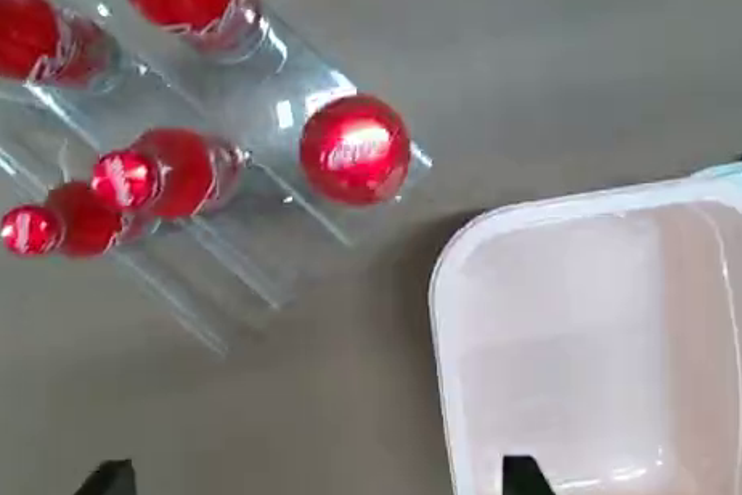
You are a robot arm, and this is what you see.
[INFO] TCP to the red Coca-Cola bottle located at (0, 23) along tool axis: 17cm
[INFO] the red Coca-Cola bottle located at (0, 23) lateral side: left
